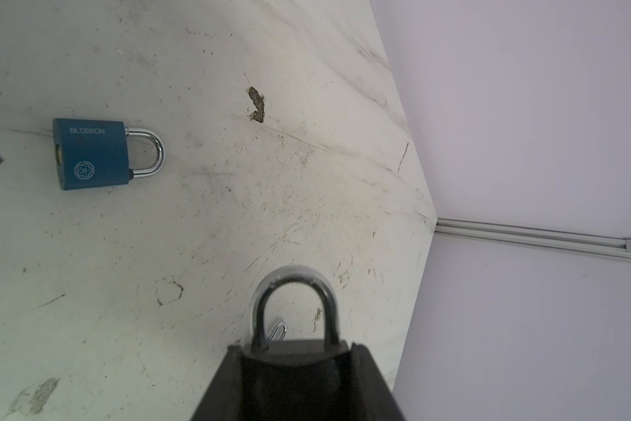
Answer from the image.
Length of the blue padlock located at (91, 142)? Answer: Roughly 6.4 centimeters.
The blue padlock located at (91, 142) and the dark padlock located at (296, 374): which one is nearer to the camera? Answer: The dark padlock.
